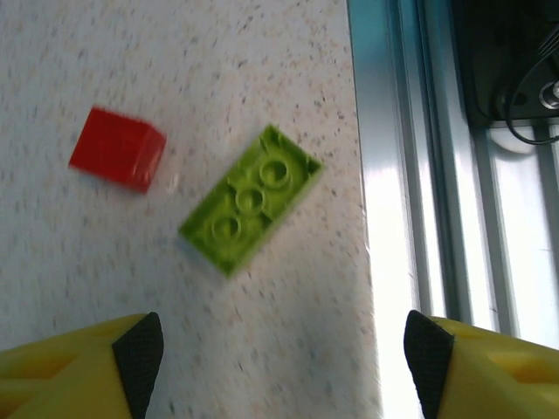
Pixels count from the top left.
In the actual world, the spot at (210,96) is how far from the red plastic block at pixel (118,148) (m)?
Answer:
Roughly 0.055 m in a straight line.
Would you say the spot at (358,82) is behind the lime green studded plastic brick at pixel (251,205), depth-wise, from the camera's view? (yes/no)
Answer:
yes
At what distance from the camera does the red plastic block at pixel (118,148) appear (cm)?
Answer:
It's about 15.7 cm away.
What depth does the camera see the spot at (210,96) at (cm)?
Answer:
Roughly 18.1 cm.
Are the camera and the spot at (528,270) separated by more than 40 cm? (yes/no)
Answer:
no
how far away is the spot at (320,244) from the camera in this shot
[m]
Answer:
Looks like 0.165 m.
